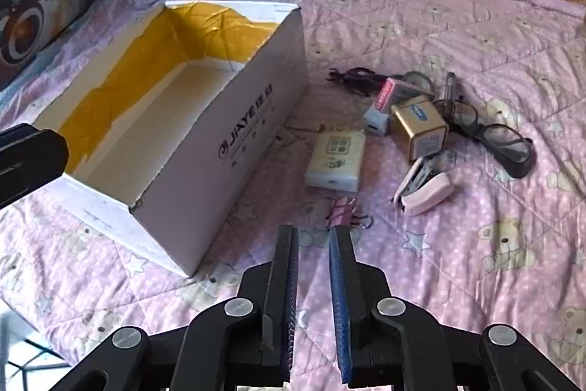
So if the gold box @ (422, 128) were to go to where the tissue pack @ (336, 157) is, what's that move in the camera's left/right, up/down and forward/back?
Left: 0.088 m, then down: 0.029 m, then forward: 0.011 m
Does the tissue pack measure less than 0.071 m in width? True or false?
True
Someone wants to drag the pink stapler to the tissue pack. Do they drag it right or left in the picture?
Left
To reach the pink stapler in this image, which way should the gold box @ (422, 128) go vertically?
Down
